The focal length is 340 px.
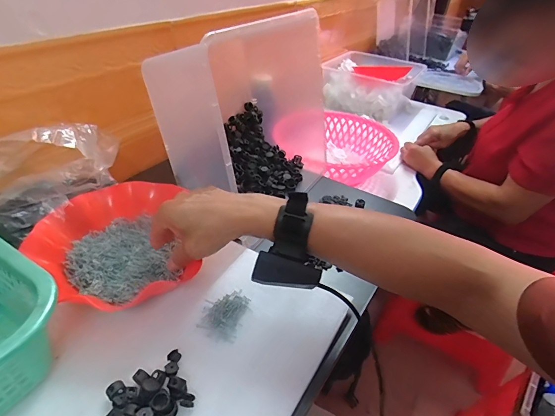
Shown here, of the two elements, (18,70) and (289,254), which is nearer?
(289,254)

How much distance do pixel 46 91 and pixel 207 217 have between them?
342 mm

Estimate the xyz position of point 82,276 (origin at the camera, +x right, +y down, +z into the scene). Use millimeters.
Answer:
(-243, 86, 430)

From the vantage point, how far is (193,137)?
0.51m

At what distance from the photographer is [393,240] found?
32.9cm

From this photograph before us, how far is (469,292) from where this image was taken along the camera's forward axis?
30.9 cm

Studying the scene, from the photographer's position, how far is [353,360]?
0.97m

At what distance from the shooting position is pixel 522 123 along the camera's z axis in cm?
87.7

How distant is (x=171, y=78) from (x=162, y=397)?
1.198 feet

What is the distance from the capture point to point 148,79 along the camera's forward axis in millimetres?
464

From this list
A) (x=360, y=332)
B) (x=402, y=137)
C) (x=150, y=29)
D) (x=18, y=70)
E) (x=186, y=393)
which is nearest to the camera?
(x=186, y=393)

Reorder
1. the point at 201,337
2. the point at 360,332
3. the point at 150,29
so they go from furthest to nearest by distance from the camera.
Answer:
the point at 360,332
the point at 150,29
the point at 201,337

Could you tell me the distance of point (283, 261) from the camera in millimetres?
358

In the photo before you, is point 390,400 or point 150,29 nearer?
point 150,29

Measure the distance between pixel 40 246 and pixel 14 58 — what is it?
254 millimetres

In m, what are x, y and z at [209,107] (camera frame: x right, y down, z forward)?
(-0.079, -0.118, 0.402)

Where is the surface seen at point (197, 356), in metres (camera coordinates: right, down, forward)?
(-0.087, 0.162, 0.376)

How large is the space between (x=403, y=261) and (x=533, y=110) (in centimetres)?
80.0

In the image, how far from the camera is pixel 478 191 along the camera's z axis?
2.575 feet

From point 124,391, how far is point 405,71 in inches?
47.90

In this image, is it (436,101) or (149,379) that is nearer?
(149,379)

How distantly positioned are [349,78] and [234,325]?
0.97 metres

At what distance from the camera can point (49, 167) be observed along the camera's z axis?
1.783 ft
